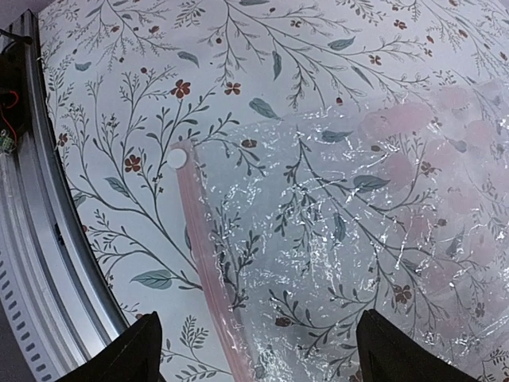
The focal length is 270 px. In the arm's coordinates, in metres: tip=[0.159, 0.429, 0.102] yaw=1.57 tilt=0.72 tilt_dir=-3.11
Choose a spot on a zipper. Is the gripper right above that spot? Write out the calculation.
Zipper: at (205, 247)
Spot straight below the gripper: (263, 300)
Error right in the picture ≈ -0.040 m
Error up in the picture ≈ 0.038 m
Picture right, in the arm's axes = (cos(yaw), sin(yaw)) = (cos(1.57), sin(1.57)) = (0.001, 1.000)
Picture up, in the arm's axes = (-sin(yaw), cos(yaw)) = (-1.000, 0.001)
Move = error right × picture right + error up × picture up = -0.040 × (0.001, 1.000) + 0.038 × (-1.000, 0.001) = (-0.038, -0.040) m
Goal = tip + move = (0.159, 0.429) + (-0.038, -0.040) = (0.121, 0.389) m
Length of the move = √((-0.038)² + (-0.040)²) = 0.055 m
Lined up (within 0.02 m)? 0.055 ≥ 0.02, so no
